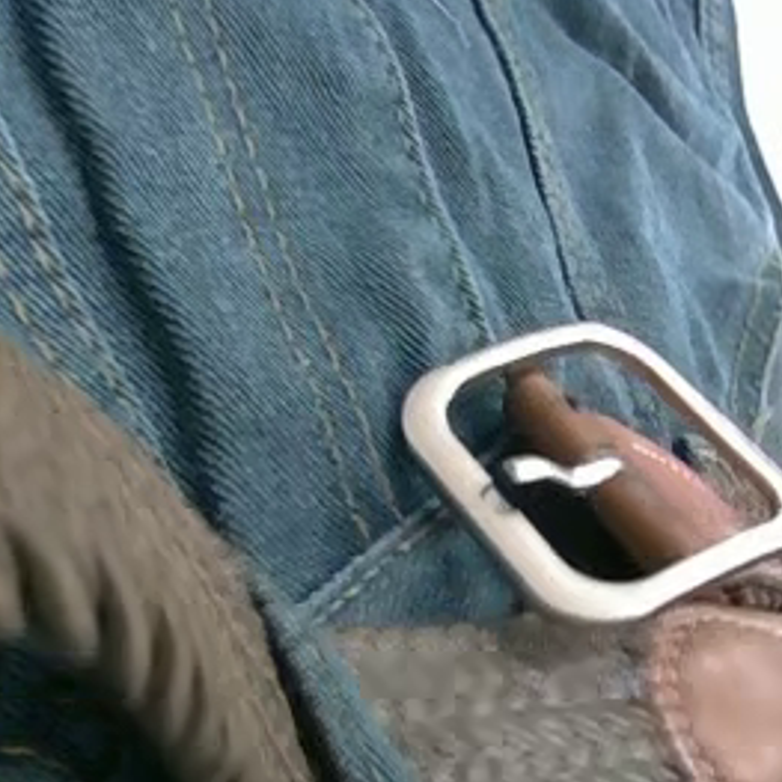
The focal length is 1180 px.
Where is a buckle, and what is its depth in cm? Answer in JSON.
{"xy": [554, 587], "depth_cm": 14.1}
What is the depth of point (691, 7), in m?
0.377
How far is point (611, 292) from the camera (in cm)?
23.9
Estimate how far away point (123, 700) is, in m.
0.076
